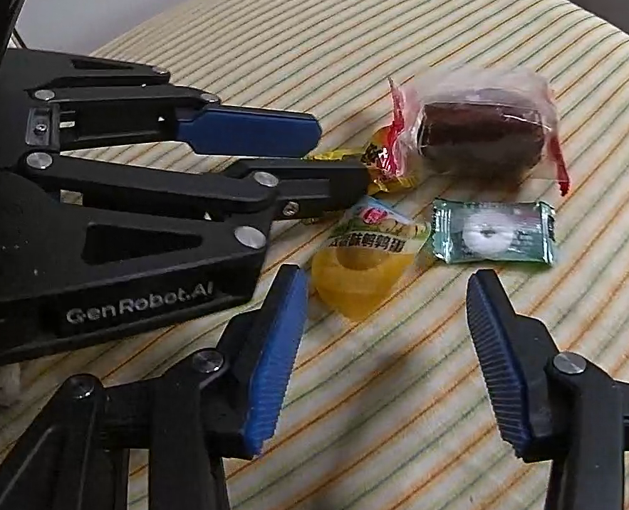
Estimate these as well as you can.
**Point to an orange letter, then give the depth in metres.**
not in view

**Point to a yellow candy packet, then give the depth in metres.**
(380, 162), 0.15 m

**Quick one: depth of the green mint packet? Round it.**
~0.15 m

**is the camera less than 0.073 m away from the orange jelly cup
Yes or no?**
no

